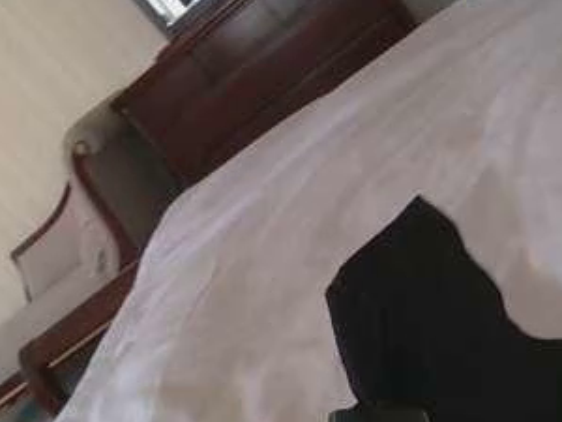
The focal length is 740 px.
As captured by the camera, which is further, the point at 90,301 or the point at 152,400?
the point at 90,301

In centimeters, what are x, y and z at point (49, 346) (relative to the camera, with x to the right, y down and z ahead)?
(-52.1, 30.8, 168.8)

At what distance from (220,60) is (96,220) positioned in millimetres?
783

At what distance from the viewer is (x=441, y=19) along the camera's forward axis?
1238 millimetres

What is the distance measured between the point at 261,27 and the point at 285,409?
2.44m

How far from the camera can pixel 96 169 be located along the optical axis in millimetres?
2915

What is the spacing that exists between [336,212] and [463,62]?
26.4cm

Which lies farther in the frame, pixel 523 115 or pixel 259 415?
pixel 523 115

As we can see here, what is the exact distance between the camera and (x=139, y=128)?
118.84 inches

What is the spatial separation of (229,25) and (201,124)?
408 mm

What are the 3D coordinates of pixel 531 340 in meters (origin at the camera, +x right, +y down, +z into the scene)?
(0.134, 0.069, 0.380)

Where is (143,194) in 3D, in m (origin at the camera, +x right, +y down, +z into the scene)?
(-0.578, -0.067, 3.179)

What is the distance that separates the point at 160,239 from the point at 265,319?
2.288ft

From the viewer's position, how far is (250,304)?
0.74m

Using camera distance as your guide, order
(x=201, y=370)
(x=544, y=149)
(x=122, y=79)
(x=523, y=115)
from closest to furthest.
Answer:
(x=544, y=149) < (x=523, y=115) < (x=201, y=370) < (x=122, y=79)

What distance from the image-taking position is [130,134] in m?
3.16

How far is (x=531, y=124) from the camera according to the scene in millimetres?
582

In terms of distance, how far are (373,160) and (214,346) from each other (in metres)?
0.28

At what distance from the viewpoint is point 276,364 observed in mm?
596

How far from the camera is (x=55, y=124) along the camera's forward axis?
11.735ft

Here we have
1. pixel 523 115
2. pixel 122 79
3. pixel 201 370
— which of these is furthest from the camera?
pixel 122 79

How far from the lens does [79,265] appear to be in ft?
12.03
